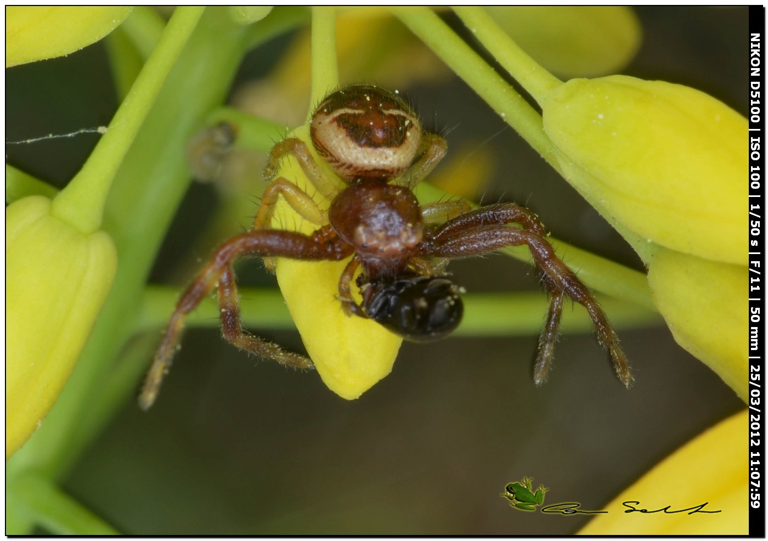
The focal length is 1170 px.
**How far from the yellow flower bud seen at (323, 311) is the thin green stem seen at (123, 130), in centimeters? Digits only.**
0.6

